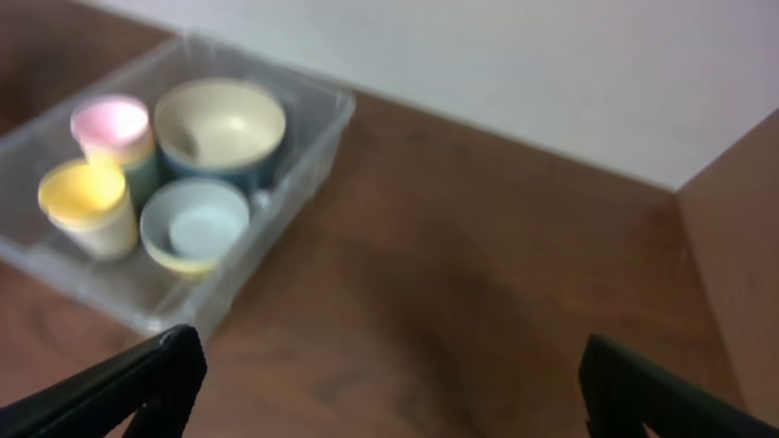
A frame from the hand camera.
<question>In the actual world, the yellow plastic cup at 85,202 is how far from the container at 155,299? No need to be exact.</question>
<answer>134mm or so.</answer>
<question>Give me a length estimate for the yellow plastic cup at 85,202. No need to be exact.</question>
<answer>Best guess, 115mm.</answer>
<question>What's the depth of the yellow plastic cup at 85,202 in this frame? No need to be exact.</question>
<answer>About 430mm from the camera.</answer>
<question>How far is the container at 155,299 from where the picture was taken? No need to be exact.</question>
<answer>472mm from the camera.</answer>
